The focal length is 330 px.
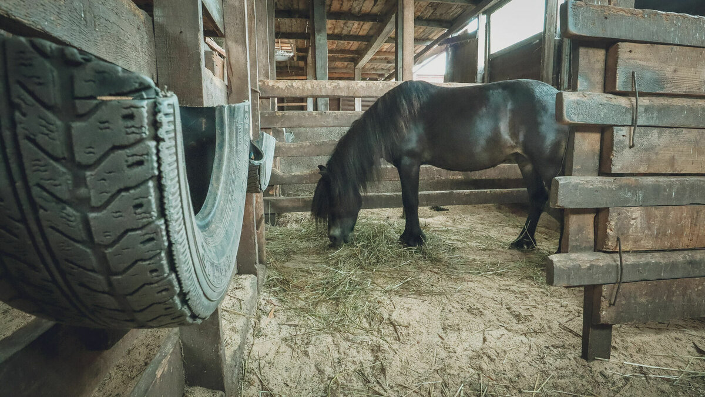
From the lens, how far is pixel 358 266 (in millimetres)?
2576

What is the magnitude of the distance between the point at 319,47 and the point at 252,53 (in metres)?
4.20

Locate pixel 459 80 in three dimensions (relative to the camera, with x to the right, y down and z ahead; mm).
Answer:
(2304, -2525, 7137)

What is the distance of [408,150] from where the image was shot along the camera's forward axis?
296cm

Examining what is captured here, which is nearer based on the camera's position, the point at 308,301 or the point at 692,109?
the point at 692,109

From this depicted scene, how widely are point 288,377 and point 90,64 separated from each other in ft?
4.15

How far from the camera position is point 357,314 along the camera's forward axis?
5.90 feet

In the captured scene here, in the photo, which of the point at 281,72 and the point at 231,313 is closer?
the point at 231,313

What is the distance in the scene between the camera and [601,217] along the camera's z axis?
1.36m

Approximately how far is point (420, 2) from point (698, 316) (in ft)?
21.4

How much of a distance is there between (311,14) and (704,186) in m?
6.39

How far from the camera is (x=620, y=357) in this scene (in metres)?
1.42

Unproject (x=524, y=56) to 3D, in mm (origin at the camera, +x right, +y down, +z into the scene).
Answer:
(2592, -2137, 4992)

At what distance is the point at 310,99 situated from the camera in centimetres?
991

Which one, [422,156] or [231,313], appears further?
[422,156]

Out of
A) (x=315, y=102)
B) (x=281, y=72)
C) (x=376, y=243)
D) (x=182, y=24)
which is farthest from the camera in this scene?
(x=281, y=72)

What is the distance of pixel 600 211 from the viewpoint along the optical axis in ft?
4.49

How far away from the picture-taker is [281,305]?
1.88 metres

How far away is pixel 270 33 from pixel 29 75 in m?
5.96

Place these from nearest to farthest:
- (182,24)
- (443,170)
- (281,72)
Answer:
(182,24)
(443,170)
(281,72)

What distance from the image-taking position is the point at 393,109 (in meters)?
2.92

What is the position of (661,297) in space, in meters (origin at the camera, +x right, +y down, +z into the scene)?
(1.33, 0.42, 1.43)

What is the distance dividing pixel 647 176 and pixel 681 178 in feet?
0.42
